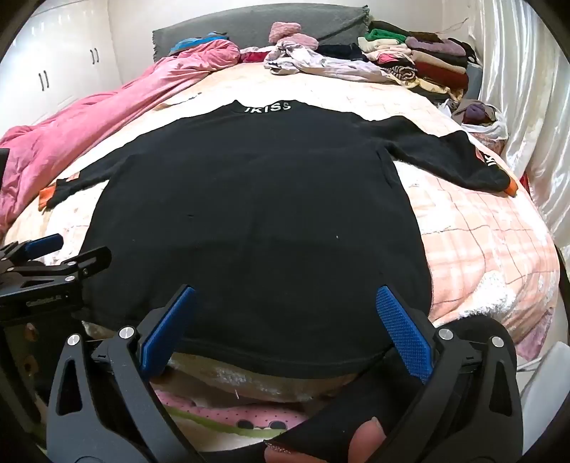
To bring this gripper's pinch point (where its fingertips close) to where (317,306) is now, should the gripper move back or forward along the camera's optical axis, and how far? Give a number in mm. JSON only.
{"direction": "forward", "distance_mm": 34}

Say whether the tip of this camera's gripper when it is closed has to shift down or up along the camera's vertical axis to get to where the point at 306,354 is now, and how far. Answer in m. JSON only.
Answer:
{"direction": "down", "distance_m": 0.060}

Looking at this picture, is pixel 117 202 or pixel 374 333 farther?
pixel 117 202

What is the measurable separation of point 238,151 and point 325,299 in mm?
228

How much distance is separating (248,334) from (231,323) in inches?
0.63

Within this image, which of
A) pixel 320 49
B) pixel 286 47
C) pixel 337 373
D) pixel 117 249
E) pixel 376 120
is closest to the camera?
pixel 337 373

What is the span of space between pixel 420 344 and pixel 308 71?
41.20 inches

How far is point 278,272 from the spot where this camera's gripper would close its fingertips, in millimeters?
49

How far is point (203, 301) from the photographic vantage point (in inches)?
6.42

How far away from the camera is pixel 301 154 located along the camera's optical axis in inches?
10.99

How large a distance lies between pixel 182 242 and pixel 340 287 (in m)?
0.150

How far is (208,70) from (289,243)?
1444mm

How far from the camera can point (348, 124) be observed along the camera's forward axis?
1.126 ft

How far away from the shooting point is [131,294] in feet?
0.544

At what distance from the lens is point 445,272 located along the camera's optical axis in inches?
6.66

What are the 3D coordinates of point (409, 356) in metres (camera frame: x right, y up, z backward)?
(0.050, -0.052, -0.067)

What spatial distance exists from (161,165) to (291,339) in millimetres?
292

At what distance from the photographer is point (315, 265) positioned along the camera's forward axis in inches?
7.14

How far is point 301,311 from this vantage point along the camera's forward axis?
16.1 centimetres

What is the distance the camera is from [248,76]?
0.850 meters

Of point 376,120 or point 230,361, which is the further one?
point 376,120

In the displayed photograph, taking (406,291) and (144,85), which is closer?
(406,291)

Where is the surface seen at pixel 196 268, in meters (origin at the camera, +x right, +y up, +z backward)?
(-0.078, -0.036, -0.180)

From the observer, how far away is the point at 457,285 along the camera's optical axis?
161mm

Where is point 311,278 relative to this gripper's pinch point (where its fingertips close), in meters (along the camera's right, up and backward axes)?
(0.020, -0.005, -0.046)

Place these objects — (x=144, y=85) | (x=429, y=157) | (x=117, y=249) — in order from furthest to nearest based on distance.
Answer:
(x=144, y=85) > (x=429, y=157) > (x=117, y=249)

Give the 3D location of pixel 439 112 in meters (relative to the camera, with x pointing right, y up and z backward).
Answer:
(0.477, 0.355, -0.484)
